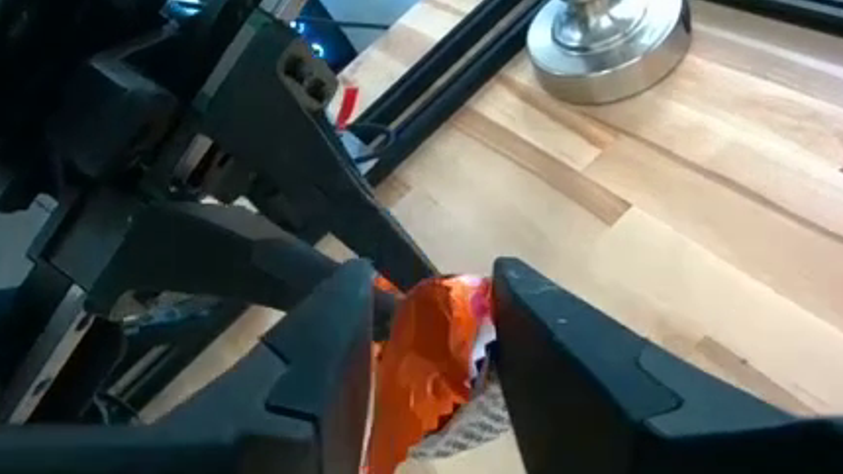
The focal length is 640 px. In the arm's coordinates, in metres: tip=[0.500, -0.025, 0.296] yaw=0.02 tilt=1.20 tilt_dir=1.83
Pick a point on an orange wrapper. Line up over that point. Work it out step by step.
Orange wrapper: at (422, 388)
Spot straight below the gripper: (446, 295)
Error right in the image ≈ -0.006 m
Error up in the image ≈ -0.015 m
Image right, in the arm's axes = (cos(yaw), sin(yaw)) = (cos(0.02), sin(0.02)) = (1.000, 0.020)
Image up, in the arm's axes = (-sin(yaw), cos(yaw)) = (-0.020, 1.000)
Move = error right × image right + error up × image up = -0.006 × (1.000, 0.020) + (-0.015) × (-0.020, 1.000) = (-0.006, -0.015) m
New position = tip + move = (0.500, -0.025) + (-0.006, -0.015) = (0.494, -0.040) m
Distance to move = √((-0.006)² + (-0.015)²) = 0.016 m
Already lined up (within 0.02 m)? 0.016 < 0.02, so yes
